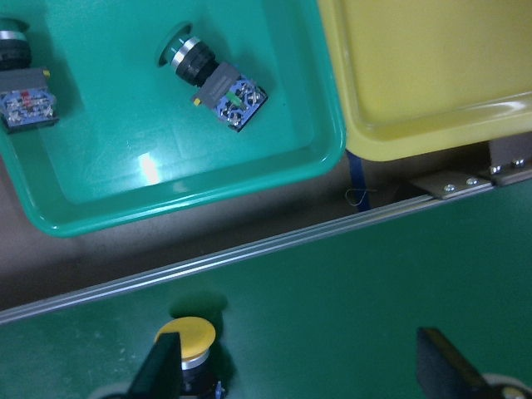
- What depth would a depth sensor at the camera report for the long dark-green conveyor belt?
- 26.4 centimeters
- How far is the long dark-green conveyor belt laterally from where the fingertips are?
- right by 2.1 centimeters
